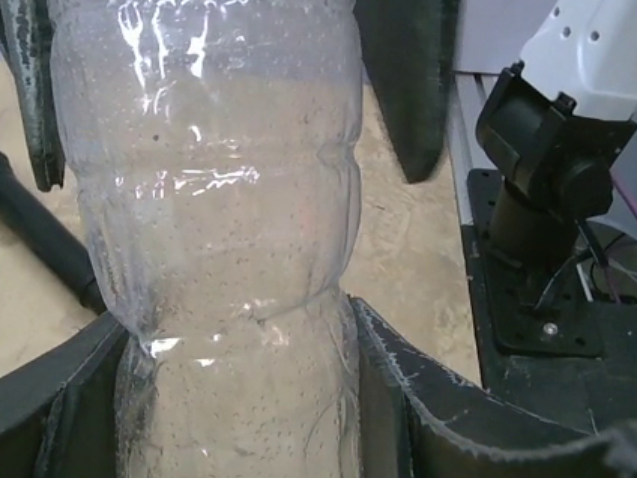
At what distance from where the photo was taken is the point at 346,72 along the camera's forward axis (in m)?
0.10

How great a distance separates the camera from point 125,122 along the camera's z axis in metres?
0.09

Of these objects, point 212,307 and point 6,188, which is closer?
point 212,307

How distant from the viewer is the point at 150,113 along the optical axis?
86mm

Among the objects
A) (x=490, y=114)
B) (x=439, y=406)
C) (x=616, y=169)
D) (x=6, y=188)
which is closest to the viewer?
(x=439, y=406)

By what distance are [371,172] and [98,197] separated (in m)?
0.48

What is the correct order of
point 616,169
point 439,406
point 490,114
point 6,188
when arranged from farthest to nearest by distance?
point 616,169 → point 6,188 → point 490,114 → point 439,406

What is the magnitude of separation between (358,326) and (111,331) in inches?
1.99

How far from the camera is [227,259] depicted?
8.9 centimetres

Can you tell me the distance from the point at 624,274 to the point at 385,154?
23.4 centimetres

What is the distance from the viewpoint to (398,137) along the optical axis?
13.3 cm

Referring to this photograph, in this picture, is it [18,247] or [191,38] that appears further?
[18,247]

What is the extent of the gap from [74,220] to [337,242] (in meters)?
0.44

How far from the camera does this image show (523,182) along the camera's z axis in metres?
0.38

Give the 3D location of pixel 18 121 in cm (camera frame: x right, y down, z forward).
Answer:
(-31.8, -12.5, 59.4)

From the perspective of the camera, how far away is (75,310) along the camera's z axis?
418 millimetres

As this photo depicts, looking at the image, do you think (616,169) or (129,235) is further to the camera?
(616,169)

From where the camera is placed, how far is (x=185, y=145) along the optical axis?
0.09m

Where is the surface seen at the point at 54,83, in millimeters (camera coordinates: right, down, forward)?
(-44, -26, 95)

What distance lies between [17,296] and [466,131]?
1.478 feet

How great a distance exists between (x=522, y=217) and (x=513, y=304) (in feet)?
0.21

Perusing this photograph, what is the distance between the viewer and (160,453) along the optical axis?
9.1 centimetres

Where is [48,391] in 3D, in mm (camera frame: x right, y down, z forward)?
(-41, 23, 87)
